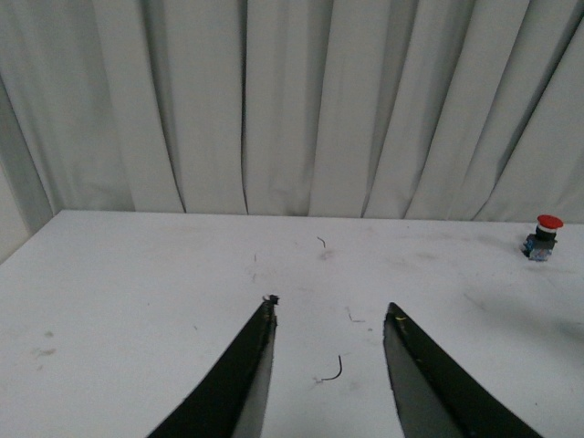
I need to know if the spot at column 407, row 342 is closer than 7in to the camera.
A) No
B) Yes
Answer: B
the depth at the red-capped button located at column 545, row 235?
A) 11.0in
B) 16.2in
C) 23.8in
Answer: C
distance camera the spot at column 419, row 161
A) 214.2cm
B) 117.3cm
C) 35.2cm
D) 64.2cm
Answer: D
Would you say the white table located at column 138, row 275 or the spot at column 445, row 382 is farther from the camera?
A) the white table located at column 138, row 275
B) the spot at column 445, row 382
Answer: A
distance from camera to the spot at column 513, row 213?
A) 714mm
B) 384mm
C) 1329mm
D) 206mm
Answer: A
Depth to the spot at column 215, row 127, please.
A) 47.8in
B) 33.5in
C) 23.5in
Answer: C
